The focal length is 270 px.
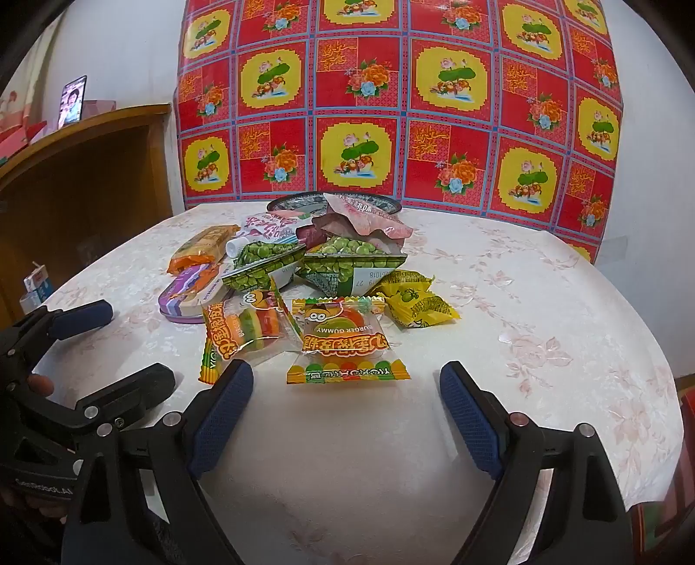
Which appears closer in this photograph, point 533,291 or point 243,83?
point 533,291

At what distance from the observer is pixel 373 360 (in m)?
0.106

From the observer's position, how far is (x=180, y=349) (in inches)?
5.07

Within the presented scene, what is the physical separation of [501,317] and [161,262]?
0.309 m

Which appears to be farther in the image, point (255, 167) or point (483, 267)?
point (255, 167)

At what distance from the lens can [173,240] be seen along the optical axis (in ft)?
0.911

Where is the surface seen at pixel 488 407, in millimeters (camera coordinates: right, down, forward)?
(47, 39, 75)

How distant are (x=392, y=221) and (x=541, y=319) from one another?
0.131 meters

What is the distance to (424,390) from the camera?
0.375 feet

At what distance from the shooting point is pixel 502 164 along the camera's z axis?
0.340 m

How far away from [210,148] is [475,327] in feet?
1.701

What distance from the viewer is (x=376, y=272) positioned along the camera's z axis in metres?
0.151

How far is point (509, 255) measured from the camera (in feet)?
0.813

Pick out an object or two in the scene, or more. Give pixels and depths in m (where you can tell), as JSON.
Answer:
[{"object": "pink wrapper", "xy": [369, 217], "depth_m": 0.176}, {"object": "yellow candy pack", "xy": [413, 300], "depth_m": 0.150}, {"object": "burger gummy packs", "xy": [343, 339], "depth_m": 0.112}, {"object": "wooden shelf", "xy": [87, 183]}]

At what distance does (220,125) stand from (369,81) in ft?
0.907

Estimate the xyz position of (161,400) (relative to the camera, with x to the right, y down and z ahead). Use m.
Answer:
(-0.088, 0.052, 0.096)

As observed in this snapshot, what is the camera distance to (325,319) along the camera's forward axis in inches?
4.85
